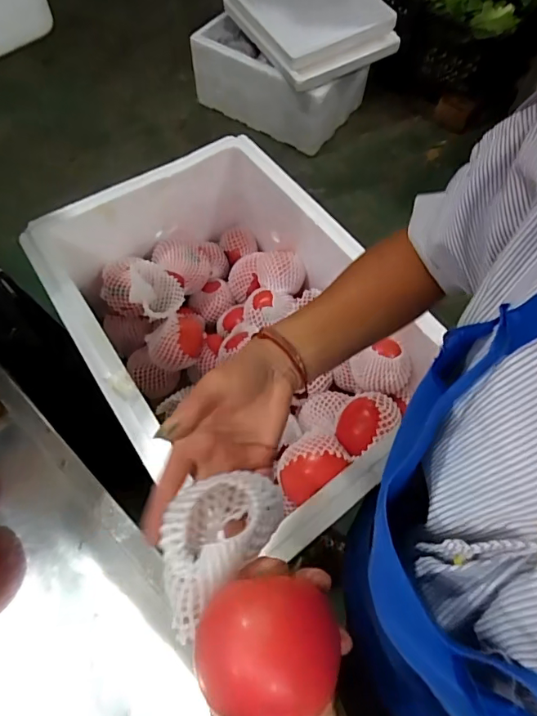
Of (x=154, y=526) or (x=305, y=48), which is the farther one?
(x=305, y=48)

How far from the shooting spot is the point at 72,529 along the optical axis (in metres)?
0.503

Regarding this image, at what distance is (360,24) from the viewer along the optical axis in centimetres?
149.3

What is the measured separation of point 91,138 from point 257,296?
4.907 ft

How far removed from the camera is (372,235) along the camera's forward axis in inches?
62.55

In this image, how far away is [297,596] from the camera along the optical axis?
272mm

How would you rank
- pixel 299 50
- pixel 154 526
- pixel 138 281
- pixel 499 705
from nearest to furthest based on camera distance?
pixel 499 705, pixel 154 526, pixel 138 281, pixel 299 50

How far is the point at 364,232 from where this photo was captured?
1.605 metres

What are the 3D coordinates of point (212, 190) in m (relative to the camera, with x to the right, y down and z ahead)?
(-0.089, -0.276, 0.745)

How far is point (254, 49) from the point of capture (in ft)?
5.354

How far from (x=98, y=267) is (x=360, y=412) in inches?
17.32

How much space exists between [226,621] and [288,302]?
475 millimetres

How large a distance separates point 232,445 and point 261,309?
1.207 feet

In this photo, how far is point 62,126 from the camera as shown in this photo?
1754 millimetres

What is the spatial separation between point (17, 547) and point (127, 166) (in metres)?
1.716

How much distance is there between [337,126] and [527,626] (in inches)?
77.21

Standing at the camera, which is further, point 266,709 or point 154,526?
point 154,526

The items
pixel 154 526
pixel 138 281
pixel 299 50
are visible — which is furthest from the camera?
pixel 299 50

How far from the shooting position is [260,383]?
0.357 metres

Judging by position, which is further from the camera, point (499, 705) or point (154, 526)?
point (154, 526)

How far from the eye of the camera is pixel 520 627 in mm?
210

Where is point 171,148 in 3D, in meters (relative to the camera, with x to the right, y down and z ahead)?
(-0.395, -0.862, 1.857)

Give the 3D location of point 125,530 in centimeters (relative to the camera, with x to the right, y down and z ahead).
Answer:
(-12.9, 15.1, 47.6)
